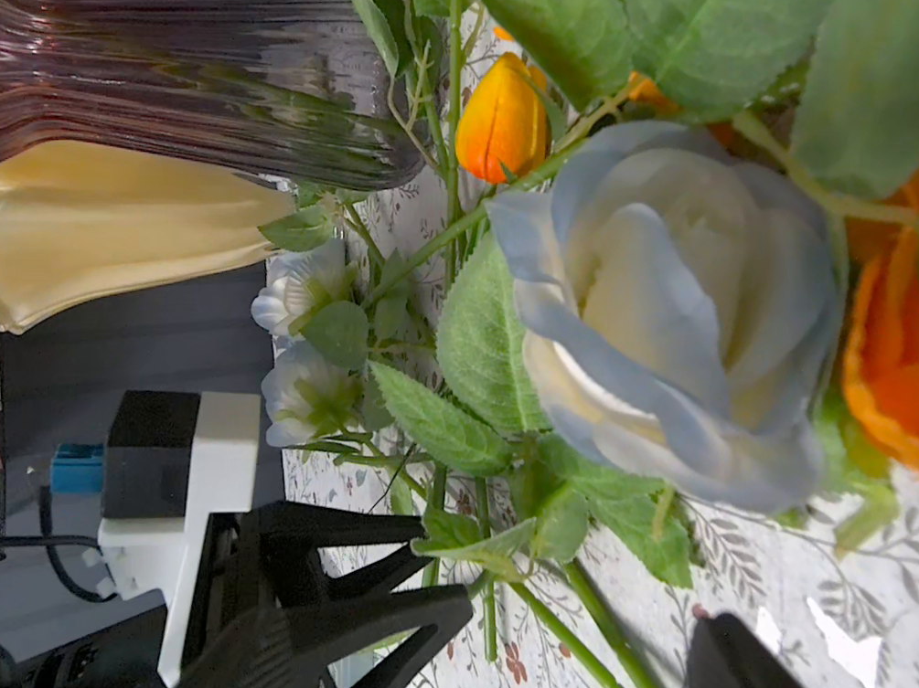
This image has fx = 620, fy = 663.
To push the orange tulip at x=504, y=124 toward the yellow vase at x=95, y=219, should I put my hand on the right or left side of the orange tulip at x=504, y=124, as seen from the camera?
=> Right
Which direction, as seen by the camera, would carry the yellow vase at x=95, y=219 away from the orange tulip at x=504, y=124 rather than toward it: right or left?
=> Left
